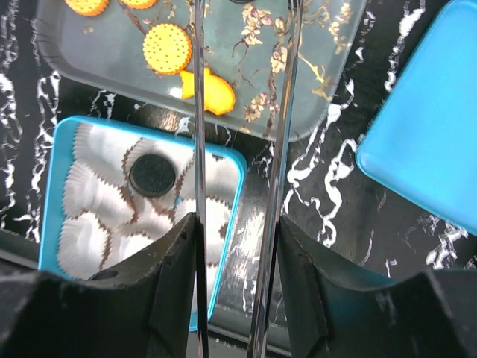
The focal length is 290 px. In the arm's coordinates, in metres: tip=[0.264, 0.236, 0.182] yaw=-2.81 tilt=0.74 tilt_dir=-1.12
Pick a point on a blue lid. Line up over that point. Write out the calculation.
Blue lid: pixel (425, 149)
Spot straight below the gripper: (257, 178)
Offset right in the image: about 0.172 m
Offset up in the image: about 0.031 m
Image right, in the arm's axes = (cos(yaw), sin(yaw)) = (cos(-2.81), sin(-2.81)) = (-0.946, -0.326)
Image up, in the arm's axes = (-sin(yaw), cos(yaw)) = (0.326, -0.946)
Move = offset right * image right + offset up * image up = 0.172 * (-0.946, -0.326) + 0.031 * (0.326, -0.946) = (-0.153, -0.085) m
New position = tip + move = (0.264, 0.236) + (-0.153, -0.085) = (0.111, 0.151) m
Length of the move = sqrt((-0.153)^2 + (-0.085)^2) = 0.175 m
Lined up before moving (within 0.02 m)? 0.175 >= 0.02, so no
